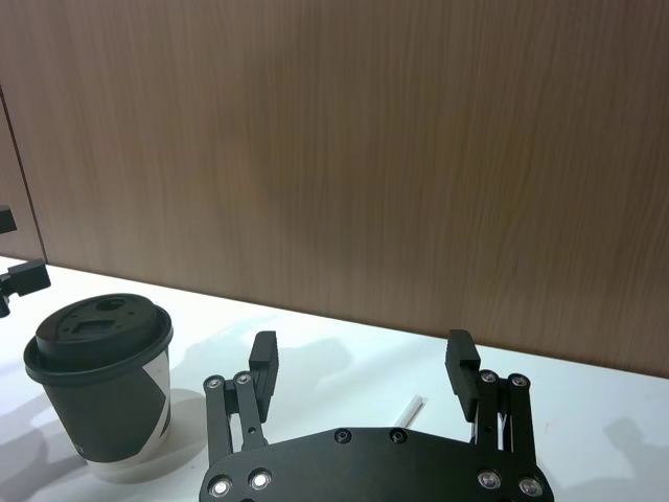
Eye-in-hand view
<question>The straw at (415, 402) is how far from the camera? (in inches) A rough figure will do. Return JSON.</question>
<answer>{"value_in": 14}</answer>
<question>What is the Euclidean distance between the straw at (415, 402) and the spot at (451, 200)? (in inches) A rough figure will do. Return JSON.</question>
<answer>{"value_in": 7}</answer>
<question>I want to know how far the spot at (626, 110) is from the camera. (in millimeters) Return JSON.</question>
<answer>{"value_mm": 320}</answer>
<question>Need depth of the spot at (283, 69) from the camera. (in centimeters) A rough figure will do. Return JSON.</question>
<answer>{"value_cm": 40}</answer>
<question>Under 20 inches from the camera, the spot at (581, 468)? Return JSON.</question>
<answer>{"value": true}</answer>
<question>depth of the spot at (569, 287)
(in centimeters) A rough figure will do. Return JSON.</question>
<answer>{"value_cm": 39}</answer>
